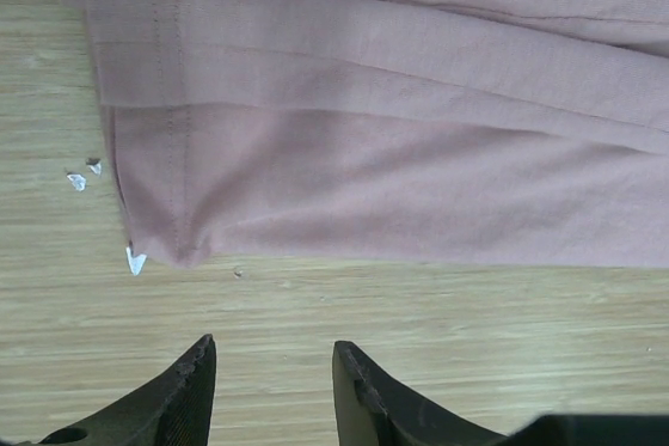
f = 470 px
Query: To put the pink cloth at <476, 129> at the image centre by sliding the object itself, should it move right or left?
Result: Left.
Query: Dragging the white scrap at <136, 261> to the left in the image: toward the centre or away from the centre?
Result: Away from the centre.
